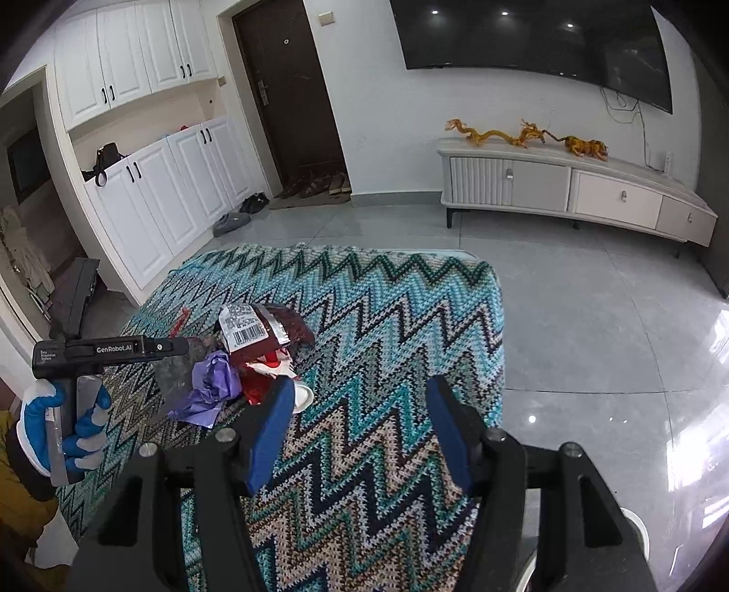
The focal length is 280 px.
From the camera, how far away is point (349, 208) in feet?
5.83

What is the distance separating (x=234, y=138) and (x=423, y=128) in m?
1.71

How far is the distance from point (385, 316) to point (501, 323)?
4.86 inches

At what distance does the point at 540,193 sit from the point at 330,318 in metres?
1.23

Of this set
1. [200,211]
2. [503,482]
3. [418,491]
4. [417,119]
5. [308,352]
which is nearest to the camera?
[503,482]

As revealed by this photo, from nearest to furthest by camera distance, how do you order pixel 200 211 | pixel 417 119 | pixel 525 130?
1. pixel 525 130
2. pixel 417 119
3. pixel 200 211

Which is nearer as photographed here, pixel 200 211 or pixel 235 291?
pixel 235 291

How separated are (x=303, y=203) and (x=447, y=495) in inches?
85.26

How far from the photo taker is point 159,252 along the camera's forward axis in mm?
1545

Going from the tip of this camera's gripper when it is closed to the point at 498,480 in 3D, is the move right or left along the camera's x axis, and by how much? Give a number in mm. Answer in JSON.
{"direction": "right", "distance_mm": 34}

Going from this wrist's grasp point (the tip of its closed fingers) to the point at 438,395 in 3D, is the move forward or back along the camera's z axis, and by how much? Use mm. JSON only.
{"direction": "back", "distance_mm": 26}

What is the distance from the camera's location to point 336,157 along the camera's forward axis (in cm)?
212.3

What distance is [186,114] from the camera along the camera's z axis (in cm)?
164.6

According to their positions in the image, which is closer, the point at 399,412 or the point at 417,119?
the point at 399,412

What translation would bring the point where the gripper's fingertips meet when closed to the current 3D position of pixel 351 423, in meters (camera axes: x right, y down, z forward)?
(-0.009, 0.057, 0.082)

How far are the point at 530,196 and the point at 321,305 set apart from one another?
1212 millimetres

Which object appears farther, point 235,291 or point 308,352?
point 235,291

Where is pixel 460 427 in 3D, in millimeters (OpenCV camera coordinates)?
(32, 39, 81)

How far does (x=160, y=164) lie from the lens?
1385mm

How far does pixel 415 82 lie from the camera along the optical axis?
3.475ft

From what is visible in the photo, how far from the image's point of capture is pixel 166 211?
5.057 ft

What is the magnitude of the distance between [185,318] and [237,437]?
1.247 ft

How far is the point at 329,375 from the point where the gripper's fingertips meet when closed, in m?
0.13

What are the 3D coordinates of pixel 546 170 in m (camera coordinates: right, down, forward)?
(0.826, -0.604, 0.931)

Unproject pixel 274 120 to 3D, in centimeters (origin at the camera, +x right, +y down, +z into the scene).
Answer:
(-77.6, -168.5, 203.5)

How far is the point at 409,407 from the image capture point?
21.0 centimetres

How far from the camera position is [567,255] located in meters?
1.00
